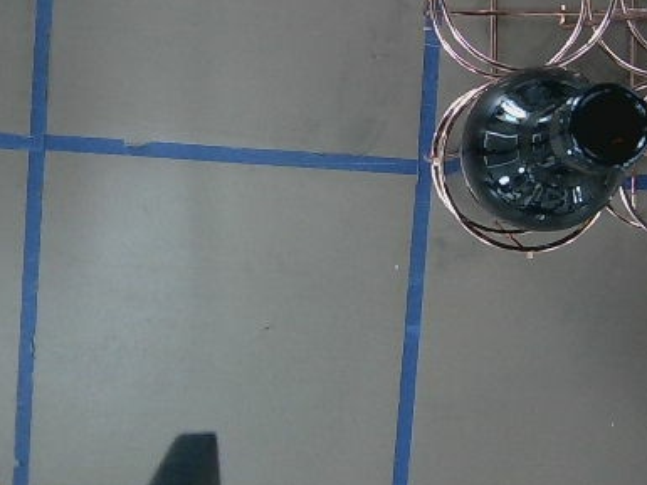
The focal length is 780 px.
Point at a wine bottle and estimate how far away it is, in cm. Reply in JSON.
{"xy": [552, 140], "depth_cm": 26.4}
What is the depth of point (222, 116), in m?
0.490
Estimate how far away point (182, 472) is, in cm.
12.8
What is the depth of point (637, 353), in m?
0.498
